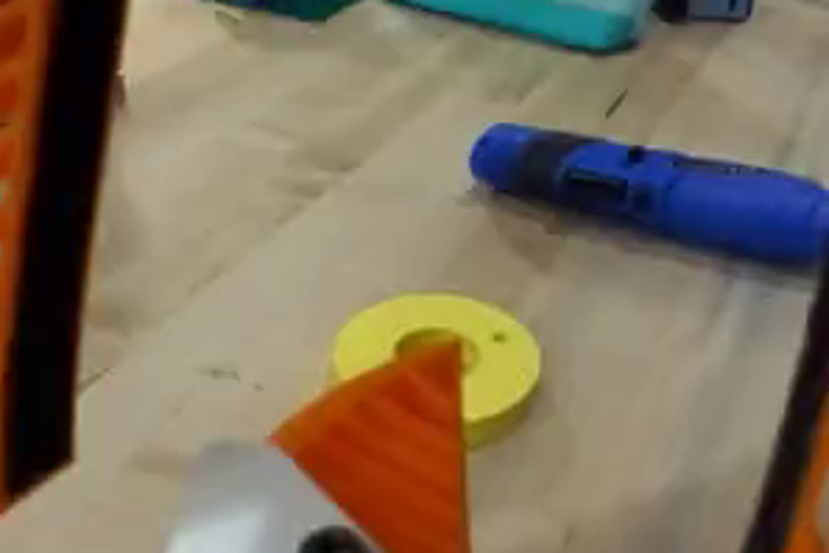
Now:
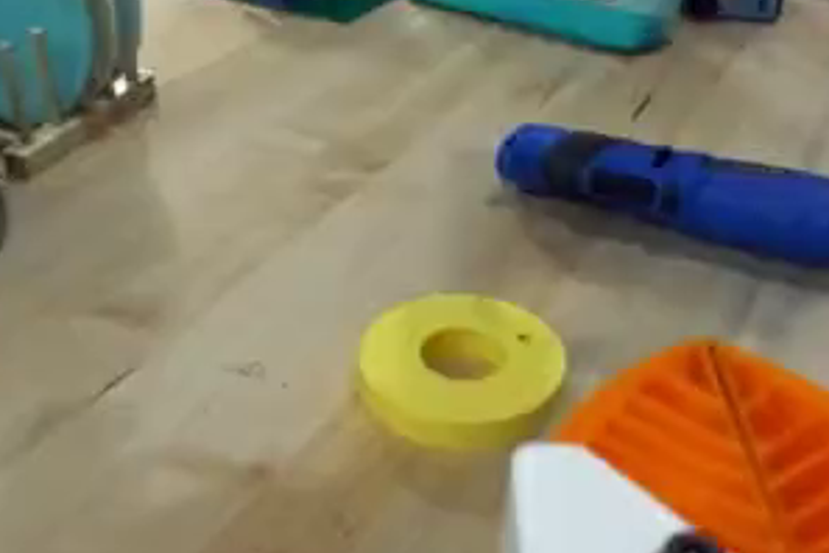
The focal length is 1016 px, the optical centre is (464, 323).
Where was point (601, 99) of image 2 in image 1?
[574, 98]
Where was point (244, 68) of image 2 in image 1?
[214, 67]
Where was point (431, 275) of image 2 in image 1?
[404, 275]
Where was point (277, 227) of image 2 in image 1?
[249, 227]
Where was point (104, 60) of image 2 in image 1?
hidden
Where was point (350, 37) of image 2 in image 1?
[321, 37]
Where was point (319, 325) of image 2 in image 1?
[292, 325]
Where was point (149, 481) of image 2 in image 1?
[120, 485]
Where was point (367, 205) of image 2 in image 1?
[339, 204]
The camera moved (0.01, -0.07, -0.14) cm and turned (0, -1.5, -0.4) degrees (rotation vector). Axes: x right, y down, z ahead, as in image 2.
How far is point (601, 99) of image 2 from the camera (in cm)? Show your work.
In image 1: (574, 98)
Lens distortion: small
Without the rotation = (574, 98) rotated by (0, 1.5, 0.4) degrees = (603, 98)
Shift in x = 603 − 601 = 2 px, too small to triangulate
Depth ≈ 69.1 cm
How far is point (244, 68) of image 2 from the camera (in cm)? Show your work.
In image 1: (214, 67)
Lens distortion: small
Without the rotation = (214, 67) rotated by (0, 1.5, 0.4) degrees = (244, 67)
Shift in y = 67 − 68 = -1 px, too small to triangulate
Depth ≈ 70.9 cm
